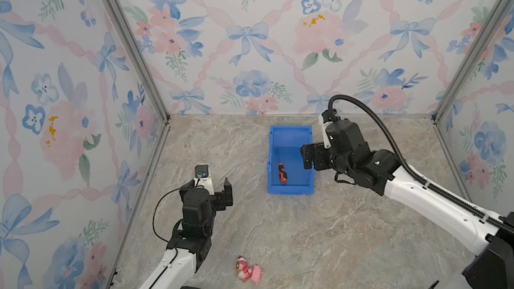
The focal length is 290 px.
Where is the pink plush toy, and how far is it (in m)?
(246, 273), 0.799 m
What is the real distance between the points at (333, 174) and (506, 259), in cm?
64.8
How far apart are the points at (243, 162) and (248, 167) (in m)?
0.03
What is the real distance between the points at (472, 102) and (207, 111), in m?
1.05
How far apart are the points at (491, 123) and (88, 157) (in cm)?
124.0
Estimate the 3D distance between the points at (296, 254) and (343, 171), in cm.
37.8
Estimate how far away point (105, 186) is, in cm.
86.4
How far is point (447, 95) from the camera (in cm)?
115.1
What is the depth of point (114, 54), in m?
0.91
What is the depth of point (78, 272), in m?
0.74
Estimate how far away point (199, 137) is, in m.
1.16
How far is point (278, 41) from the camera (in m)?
1.00
